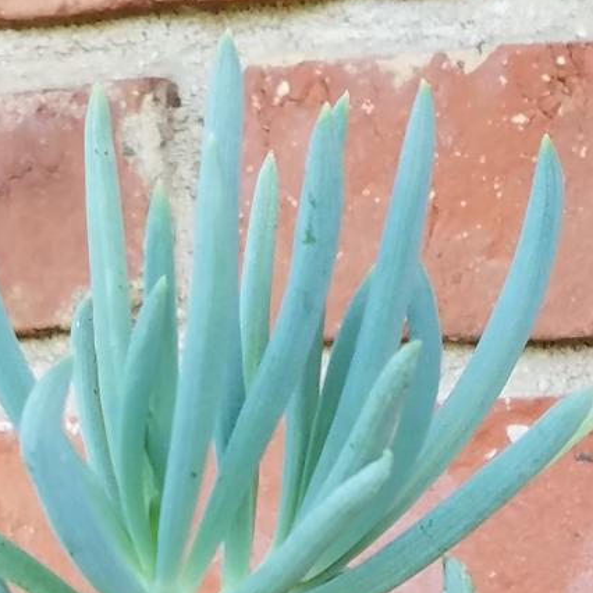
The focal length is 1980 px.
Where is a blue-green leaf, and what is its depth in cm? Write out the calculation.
Position in the image: (203, 315)
Edges: (174, 574), (228, 39)
Size in the image = √((228 - 174)² + (574 - 39)²) = 538 px
True size ≈ 8.3 cm
Distance = focal length · true size / size in the image = 1980 · 8.3 / 538 = 30.5 cm
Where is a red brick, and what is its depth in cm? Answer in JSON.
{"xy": [551, 558], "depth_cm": 45.5}
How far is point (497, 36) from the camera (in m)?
0.452
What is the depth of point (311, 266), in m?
0.302
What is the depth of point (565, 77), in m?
0.446
